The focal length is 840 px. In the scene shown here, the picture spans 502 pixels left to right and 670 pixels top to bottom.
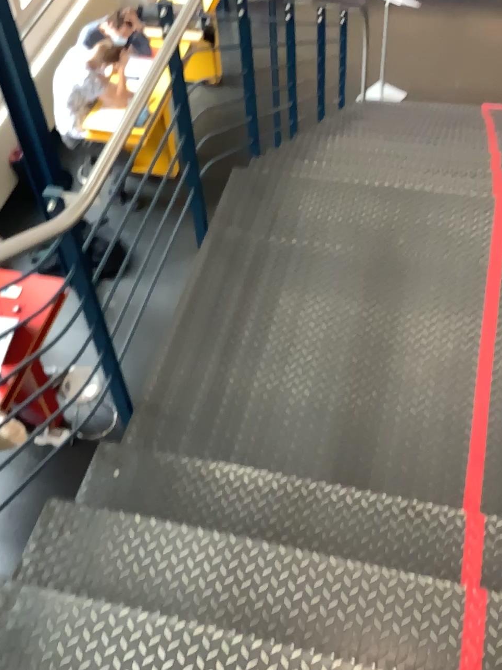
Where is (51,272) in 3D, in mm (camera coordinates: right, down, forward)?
(-545, -170, 2277)

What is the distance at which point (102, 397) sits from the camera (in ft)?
8.59

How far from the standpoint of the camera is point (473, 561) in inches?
70.1

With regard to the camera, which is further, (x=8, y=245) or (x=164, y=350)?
(x=164, y=350)

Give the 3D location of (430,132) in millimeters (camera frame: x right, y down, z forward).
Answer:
(940, -1061, 4347)

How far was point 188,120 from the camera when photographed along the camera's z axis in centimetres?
318

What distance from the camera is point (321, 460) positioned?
2.67 meters

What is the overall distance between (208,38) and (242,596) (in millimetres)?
2314

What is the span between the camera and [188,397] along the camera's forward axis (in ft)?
9.33

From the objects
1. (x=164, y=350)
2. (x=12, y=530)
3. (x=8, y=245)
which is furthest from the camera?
(x=164, y=350)

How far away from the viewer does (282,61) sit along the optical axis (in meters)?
4.26

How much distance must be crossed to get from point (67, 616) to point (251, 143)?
101 inches

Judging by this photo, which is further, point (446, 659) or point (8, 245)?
point (446, 659)

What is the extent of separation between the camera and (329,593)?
2069 millimetres

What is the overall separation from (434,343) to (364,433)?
1.51 ft

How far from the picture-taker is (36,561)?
211 centimetres

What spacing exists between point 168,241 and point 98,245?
2.26 ft

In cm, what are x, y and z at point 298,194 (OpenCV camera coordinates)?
(20, -59, 349)

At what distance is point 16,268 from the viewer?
215cm

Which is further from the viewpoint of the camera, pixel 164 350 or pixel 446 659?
pixel 164 350

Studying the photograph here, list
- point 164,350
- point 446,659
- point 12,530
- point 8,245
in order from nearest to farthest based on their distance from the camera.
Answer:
point 8,245
point 446,659
point 12,530
point 164,350

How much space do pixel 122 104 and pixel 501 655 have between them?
1.68m

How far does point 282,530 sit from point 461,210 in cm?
170
